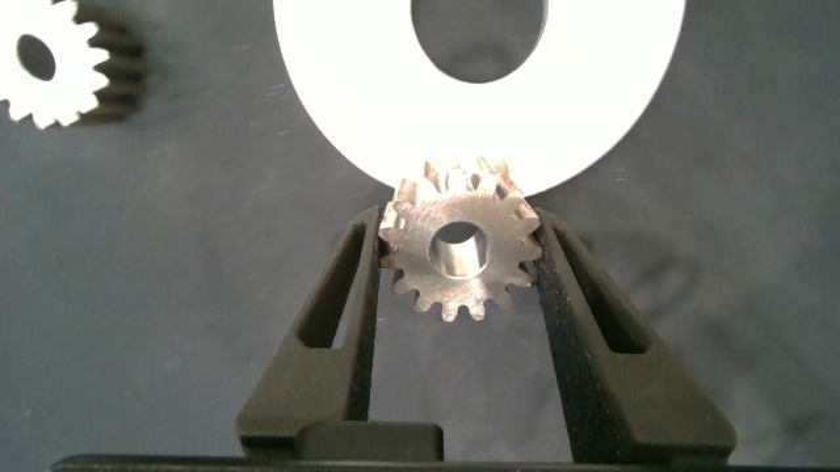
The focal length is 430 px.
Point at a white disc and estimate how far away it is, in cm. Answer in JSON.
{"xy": [541, 119], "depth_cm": 15.6}
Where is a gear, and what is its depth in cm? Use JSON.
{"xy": [460, 268], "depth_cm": 11.8}
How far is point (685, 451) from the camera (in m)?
0.062
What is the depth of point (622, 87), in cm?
15.3
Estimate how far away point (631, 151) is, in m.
0.166
